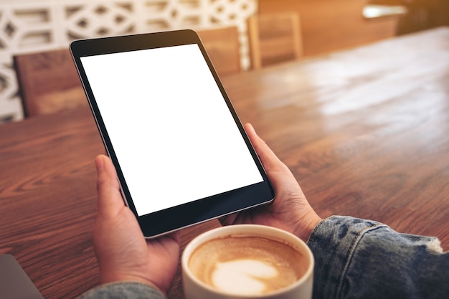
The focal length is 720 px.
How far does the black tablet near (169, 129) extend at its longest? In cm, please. I'd say 18.5 cm.
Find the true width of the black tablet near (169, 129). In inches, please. Maybe 4.5 in.
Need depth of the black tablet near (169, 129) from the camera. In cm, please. 64.3 cm.
